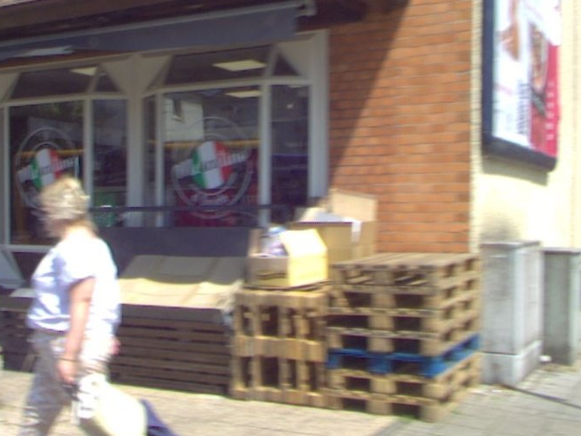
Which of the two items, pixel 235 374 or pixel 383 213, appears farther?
pixel 383 213

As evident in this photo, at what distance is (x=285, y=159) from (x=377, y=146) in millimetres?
3087

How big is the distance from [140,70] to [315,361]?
3.70 meters

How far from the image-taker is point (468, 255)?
704 cm

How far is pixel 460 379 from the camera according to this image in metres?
6.34

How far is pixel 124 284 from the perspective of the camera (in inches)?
157

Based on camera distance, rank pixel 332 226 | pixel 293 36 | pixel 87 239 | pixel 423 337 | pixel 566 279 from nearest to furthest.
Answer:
pixel 87 239
pixel 423 337
pixel 293 36
pixel 332 226
pixel 566 279

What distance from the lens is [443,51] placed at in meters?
7.16

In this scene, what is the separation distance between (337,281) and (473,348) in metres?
1.33

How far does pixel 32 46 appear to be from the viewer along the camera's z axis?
7370 millimetres

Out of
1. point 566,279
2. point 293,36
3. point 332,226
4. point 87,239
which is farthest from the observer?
point 566,279

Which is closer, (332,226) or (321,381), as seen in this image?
(321,381)

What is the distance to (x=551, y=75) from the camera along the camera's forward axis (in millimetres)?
9973

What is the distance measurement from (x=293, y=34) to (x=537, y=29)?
12.5 feet

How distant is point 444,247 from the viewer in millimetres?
7196

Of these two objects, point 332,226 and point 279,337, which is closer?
point 279,337

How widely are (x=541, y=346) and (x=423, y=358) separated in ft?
7.86

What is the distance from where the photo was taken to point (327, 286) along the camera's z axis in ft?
22.4

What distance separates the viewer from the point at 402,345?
6.28 meters

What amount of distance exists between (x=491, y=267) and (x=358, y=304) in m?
1.34

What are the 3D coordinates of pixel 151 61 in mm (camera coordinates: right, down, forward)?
(-1384, -1480, 8342)

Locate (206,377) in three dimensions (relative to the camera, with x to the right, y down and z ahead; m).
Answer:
(-0.72, 1.30, 7.16)

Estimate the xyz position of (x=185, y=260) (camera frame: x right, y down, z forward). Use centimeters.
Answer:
(-90, 34, 715)
